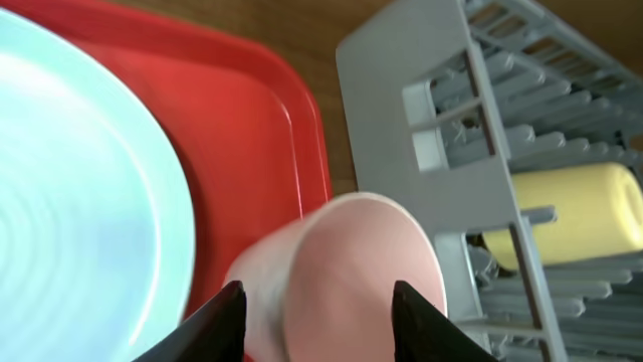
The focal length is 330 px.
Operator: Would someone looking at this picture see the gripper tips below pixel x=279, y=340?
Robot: no
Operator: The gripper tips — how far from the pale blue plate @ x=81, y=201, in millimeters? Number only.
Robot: 113
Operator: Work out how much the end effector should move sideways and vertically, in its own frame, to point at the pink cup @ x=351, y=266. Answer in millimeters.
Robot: right by 14, down by 26
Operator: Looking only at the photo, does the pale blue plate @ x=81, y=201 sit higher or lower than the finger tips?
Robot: higher
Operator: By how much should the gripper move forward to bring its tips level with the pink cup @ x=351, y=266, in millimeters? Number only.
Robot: 43
